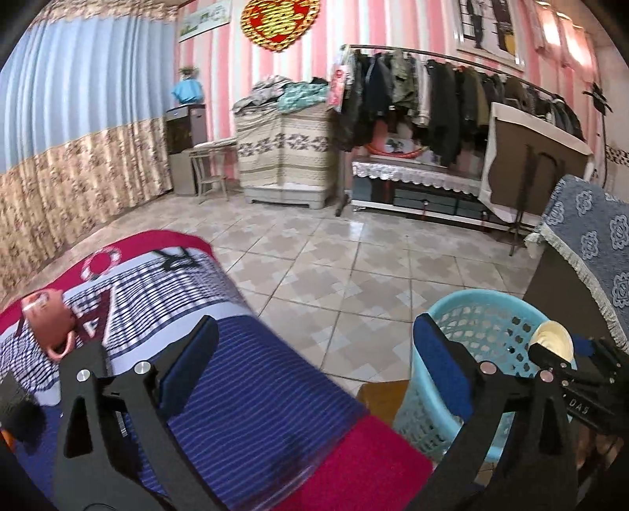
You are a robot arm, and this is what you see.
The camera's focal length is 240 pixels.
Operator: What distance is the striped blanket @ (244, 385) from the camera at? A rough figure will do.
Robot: ~18 cm.
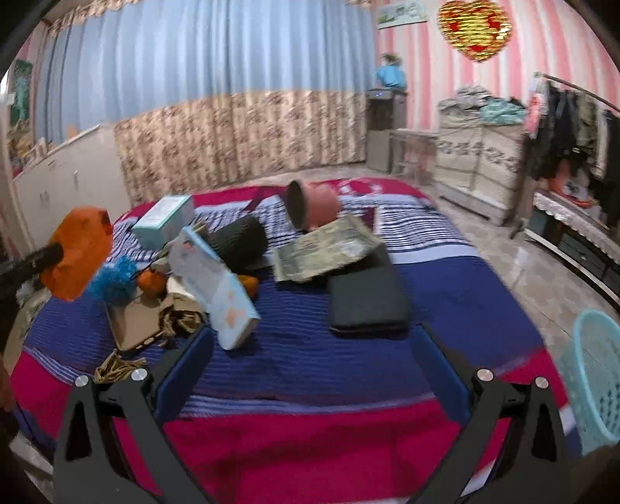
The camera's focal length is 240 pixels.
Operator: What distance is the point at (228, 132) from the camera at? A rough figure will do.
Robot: ~202 cm.
